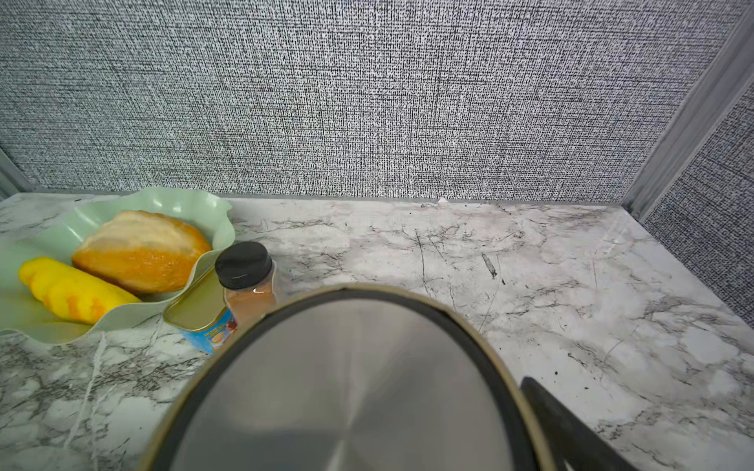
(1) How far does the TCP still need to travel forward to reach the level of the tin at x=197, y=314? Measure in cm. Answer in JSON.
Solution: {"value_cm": 12.8}
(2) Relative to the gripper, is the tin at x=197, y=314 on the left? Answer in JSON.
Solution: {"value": true}
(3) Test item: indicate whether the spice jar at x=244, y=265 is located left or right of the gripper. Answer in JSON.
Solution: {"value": "left"}
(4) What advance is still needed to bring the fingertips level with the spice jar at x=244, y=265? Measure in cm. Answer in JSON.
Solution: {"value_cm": 12.4}
